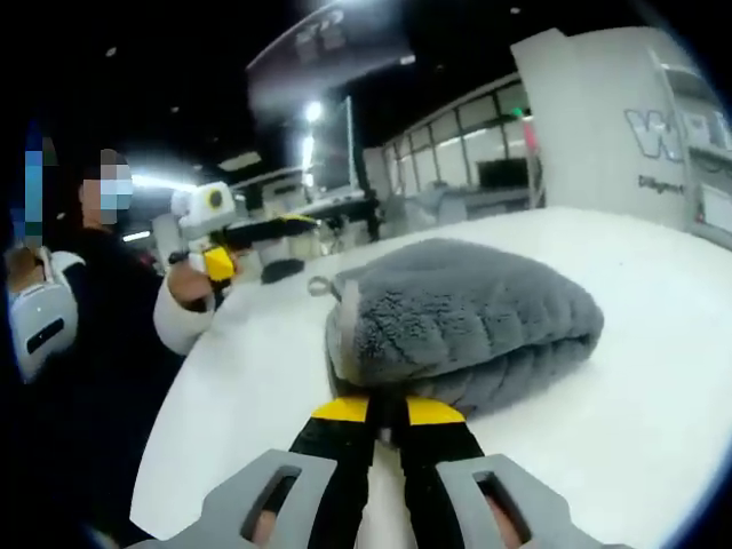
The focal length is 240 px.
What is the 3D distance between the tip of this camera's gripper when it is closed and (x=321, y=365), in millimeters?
87

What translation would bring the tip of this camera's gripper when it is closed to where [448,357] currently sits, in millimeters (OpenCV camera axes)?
(15, -27, -39)

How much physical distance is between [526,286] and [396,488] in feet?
0.397

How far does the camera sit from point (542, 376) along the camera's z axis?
12.3 cm

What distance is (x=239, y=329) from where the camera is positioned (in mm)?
278

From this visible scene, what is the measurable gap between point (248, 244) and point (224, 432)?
244 mm

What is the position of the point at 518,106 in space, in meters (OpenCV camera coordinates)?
(1.953, -2.528, 2.337)

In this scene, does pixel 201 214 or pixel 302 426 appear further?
pixel 201 214

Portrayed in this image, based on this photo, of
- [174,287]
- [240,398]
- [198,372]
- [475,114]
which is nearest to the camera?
[240,398]

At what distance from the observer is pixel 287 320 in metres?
0.280

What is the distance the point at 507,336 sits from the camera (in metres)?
0.096

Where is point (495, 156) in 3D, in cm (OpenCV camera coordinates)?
(182.5, -204.8, 317.1)

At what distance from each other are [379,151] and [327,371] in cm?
682.1

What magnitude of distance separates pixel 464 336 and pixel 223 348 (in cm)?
26.9

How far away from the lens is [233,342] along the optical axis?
0.247m

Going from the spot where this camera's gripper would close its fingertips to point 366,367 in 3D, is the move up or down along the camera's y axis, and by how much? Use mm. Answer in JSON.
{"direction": "up", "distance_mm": 23}

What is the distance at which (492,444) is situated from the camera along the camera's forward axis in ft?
0.314

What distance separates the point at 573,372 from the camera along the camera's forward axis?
0.117m

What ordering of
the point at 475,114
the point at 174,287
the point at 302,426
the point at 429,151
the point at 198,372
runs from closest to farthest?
the point at 302,426, the point at 198,372, the point at 174,287, the point at 475,114, the point at 429,151

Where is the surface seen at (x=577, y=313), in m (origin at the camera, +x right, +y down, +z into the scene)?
(0.119, 0.018, 0.111)

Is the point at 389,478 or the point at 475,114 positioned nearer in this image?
the point at 389,478

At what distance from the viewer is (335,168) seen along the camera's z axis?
58.6 centimetres

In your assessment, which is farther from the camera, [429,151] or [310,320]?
[429,151]

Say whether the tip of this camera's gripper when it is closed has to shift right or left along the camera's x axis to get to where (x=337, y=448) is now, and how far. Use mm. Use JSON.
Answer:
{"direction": "left", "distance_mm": 24}

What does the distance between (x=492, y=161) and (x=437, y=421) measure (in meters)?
4.203

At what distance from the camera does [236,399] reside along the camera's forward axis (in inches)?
6.10

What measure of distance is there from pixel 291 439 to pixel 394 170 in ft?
22.116
